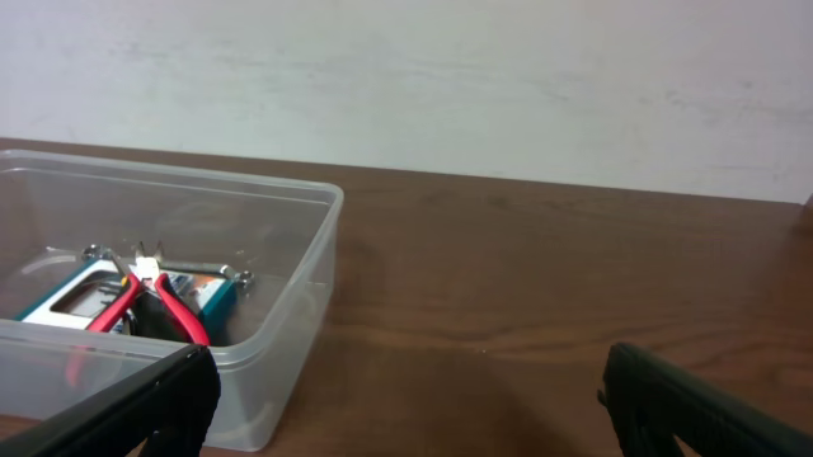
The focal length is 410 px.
how much distance between gripper fingers and the container located at (252, 222)
Roughly is fine. Don't use digits. two hundred ninety-three millimetres
